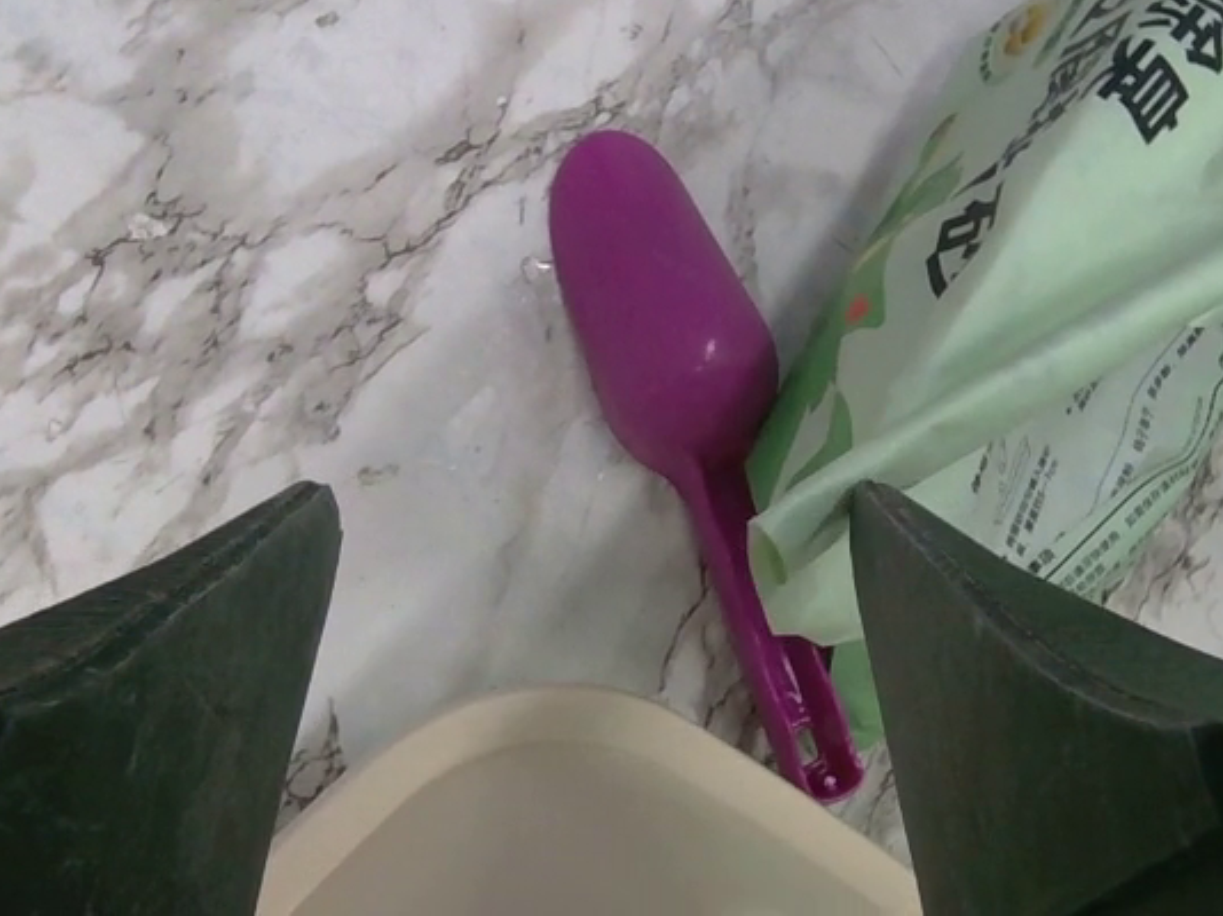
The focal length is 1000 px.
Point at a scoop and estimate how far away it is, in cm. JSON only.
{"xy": [674, 337], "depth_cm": 31.1}
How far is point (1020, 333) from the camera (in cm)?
19.3
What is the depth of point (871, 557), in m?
0.136
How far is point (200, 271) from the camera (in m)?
0.308
